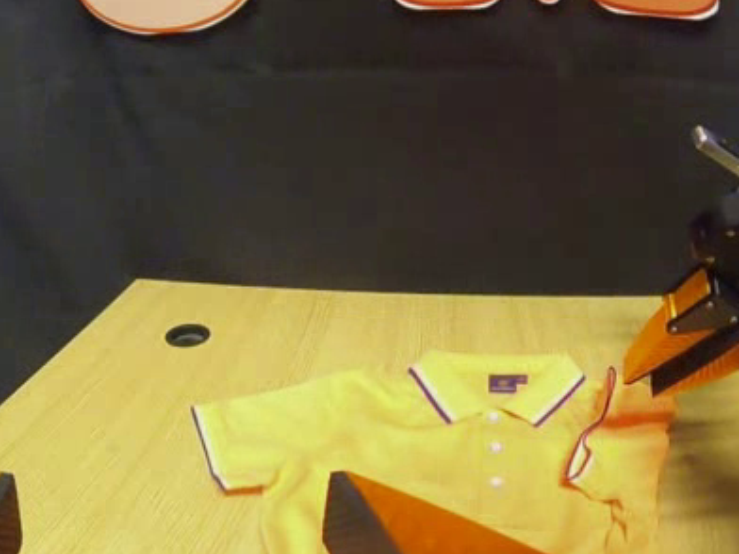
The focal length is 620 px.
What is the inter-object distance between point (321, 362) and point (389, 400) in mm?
100

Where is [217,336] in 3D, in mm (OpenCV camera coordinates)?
(-165, 76, 649)

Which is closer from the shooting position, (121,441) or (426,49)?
(121,441)

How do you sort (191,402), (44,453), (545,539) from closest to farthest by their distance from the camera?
1. (545,539)
2. (44,453)
3. (191,402)

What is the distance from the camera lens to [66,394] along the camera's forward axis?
534 mm

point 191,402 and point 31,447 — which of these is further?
point 191,402

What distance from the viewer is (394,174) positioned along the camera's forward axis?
674mm

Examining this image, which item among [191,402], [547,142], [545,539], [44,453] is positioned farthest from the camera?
[547,142]

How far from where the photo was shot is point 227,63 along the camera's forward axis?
63.1 cm

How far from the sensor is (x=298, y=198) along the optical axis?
27.50 inches

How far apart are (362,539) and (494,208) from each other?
588 mm

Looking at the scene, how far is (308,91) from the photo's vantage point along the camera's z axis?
0.64 meters

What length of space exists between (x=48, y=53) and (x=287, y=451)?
59.7cm

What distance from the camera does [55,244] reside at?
72.0 centimetres

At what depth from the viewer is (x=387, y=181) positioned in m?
0.68

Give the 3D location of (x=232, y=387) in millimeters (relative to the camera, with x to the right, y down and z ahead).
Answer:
(-127, 122, 564)

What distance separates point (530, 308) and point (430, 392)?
206 mm

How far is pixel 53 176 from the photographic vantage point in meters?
0.69

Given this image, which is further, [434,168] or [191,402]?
[434,168]

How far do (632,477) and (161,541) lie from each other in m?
0.36

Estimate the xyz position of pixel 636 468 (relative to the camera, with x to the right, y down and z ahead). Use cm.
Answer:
(22.6, 17.0, 43.0)

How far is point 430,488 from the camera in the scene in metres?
0.44

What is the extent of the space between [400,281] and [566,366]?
0.24m
